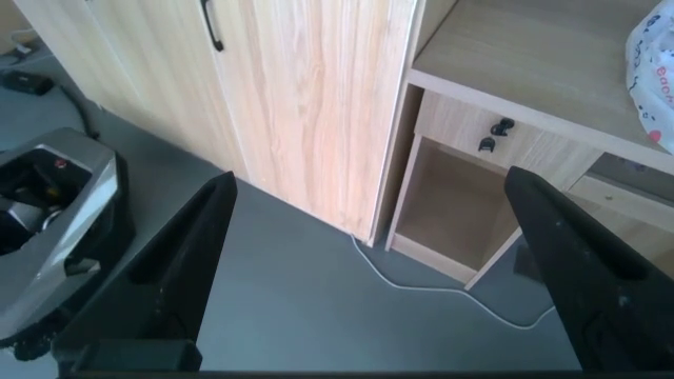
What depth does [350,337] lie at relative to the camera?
0.958m

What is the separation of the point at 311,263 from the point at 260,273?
6.13 inches

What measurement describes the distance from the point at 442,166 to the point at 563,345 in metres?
0.619

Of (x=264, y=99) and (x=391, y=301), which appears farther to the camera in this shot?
(x=391, y=301)

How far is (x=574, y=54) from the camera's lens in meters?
0.590

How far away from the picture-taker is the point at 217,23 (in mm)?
676

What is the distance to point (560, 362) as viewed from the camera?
0.937 metres

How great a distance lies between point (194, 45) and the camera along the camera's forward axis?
75.7 centimetres

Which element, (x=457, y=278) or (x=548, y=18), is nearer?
(x=548, y=18)

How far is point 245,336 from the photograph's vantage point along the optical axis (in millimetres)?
943

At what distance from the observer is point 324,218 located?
1.056 m

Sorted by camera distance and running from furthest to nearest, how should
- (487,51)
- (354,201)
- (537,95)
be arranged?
(354,201) → (487,51) → (537,95)

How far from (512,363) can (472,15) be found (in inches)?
34.39

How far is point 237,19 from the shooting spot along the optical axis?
645mm

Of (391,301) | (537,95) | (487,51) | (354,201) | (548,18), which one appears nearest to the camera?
(537,95)

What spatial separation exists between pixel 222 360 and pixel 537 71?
95.7 cm

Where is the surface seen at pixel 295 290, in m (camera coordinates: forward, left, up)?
(1.026, 0.125, -0.272)

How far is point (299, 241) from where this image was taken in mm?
1115

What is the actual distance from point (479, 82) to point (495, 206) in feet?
2.101

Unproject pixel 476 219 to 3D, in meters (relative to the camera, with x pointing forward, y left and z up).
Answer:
(1.049, -0.423, -0.064)

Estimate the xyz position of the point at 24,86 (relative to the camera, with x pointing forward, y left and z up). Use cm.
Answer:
(134.5, 123.3, 44.4)

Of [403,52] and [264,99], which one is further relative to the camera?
[264,99]

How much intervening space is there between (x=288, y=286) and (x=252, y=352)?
19.9 cm
